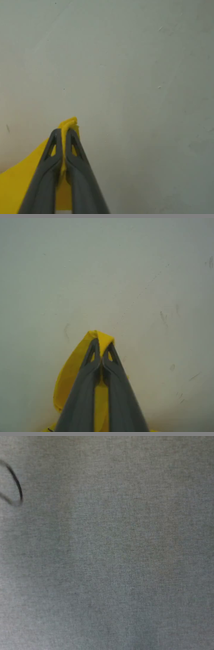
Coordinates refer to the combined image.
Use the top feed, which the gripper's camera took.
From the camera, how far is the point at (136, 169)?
10.6 inches

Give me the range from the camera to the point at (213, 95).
8.9 inches

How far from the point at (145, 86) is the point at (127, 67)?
1.2 inches

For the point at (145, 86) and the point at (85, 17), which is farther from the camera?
the point at (145, 86)

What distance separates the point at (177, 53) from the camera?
7.9 inches

